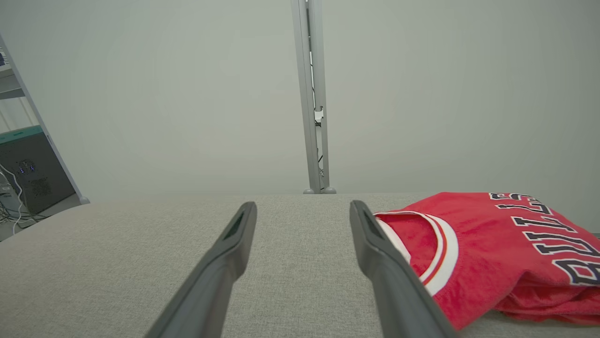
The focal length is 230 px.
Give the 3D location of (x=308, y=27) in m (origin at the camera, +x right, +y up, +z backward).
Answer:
(0.026, 0.368, -0.601)

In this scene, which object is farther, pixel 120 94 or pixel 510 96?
pixel 120 94

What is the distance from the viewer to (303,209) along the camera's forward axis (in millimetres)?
406

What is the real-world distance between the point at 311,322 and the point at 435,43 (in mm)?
659

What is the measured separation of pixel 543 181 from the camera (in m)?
0.638

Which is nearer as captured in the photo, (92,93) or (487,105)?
(487,105)

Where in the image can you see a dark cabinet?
[32, 174]

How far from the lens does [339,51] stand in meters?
0.612

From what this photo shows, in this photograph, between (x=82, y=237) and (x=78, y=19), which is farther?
(x=78, y=19)

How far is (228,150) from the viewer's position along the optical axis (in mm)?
761

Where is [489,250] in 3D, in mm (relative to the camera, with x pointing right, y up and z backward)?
(176, -77, -207)

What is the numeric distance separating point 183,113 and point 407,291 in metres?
0.801

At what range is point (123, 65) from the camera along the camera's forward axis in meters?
0.687

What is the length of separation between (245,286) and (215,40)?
0.640 meters

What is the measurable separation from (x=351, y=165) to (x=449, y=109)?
1.013ft

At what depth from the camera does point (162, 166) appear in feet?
2.682

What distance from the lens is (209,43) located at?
0.640 metres

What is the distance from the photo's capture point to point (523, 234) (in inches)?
8.50
